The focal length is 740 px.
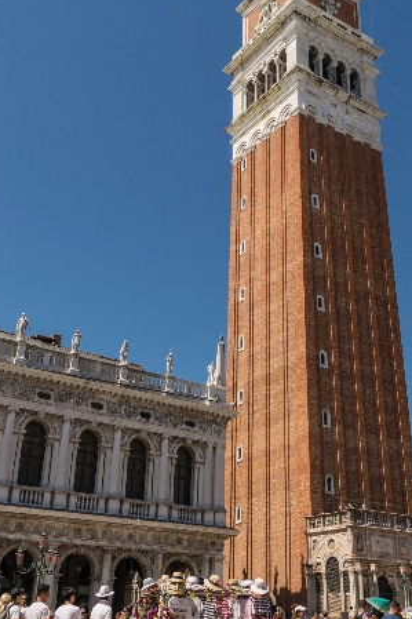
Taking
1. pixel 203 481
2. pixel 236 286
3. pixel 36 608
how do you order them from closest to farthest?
pixel 36 608 → pixel 203 481 → pixel 236 286

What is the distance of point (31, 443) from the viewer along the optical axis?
30.2 m

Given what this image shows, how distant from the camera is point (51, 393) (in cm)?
3087

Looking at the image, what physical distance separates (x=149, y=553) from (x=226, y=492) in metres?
14.0

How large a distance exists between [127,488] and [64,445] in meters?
3.55

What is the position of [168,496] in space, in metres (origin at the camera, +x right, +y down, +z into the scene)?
(-1.60, 8.12, 32.61)

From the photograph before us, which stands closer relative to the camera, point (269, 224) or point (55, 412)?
point (55, 412)

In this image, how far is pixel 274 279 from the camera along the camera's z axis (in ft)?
150

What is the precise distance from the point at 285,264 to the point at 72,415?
1908 cm

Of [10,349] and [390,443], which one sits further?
[390,443]

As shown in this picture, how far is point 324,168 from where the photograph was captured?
157 ft

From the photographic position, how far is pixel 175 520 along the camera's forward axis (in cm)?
3247

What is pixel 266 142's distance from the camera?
166 feet

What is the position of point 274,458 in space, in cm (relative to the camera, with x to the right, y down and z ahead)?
(386, 829, 4171)

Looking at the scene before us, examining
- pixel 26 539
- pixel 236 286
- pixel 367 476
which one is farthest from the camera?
pixel 236 286

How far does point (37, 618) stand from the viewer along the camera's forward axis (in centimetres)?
1268

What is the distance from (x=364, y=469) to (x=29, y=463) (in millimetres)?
19820

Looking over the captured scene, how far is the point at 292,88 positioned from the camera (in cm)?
4892

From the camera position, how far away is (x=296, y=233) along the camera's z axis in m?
45.1

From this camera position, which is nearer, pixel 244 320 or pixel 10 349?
pixel 10 349

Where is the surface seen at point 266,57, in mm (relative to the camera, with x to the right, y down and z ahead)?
(4374, -18180, 53015)

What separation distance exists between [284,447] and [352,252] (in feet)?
44.7

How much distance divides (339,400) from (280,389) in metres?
3.40
